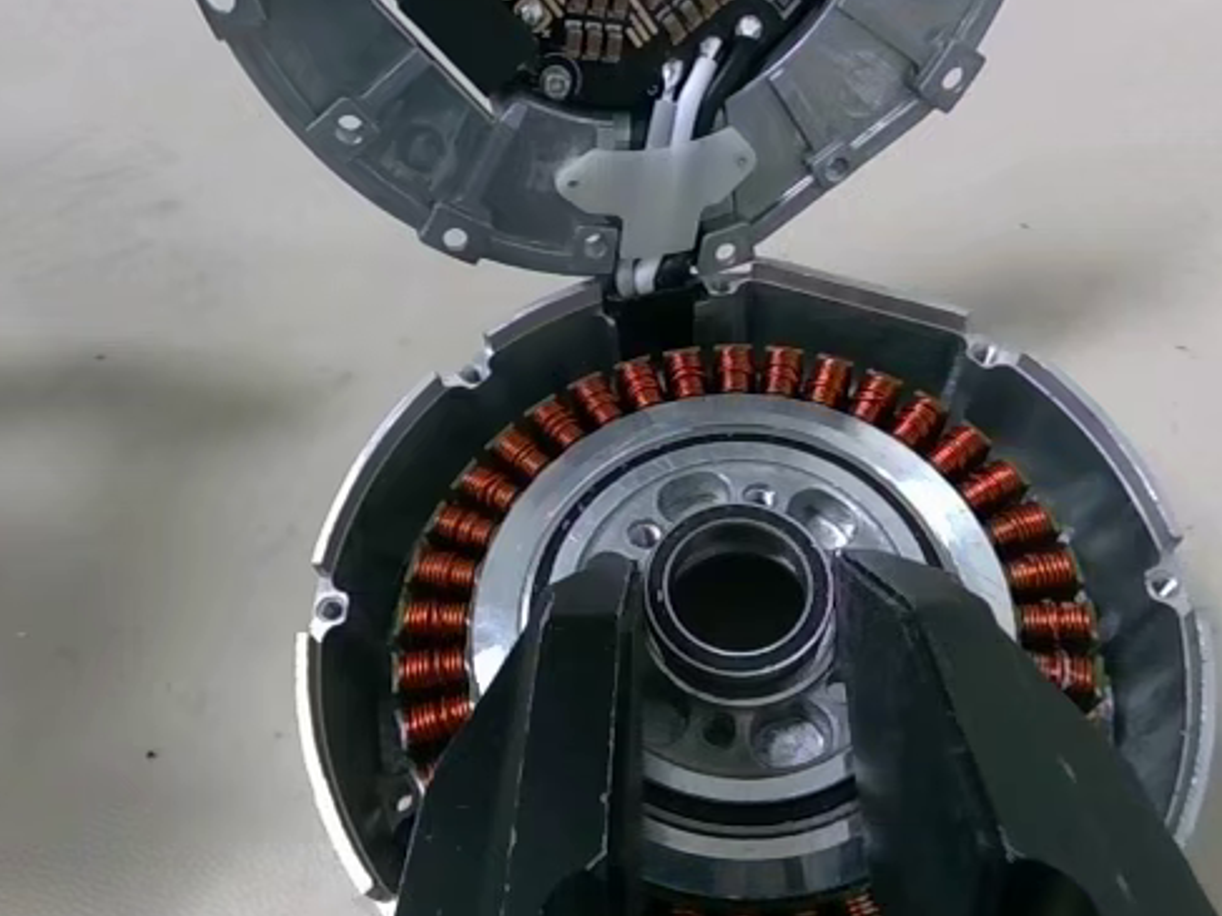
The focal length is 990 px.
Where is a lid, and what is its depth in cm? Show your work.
Pixel: (603, 79)
Edge pixels: (259, 86), (967, 86)
Apparent span = 967 − 259 = 708 px
True span ≈ 7.9 cm
Distance from the camera = focal length × true span / apparent span = 990 × 7.9 / 708 = 11.0 cm
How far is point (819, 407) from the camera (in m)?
0.12
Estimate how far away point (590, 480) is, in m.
0.12
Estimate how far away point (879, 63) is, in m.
0.11
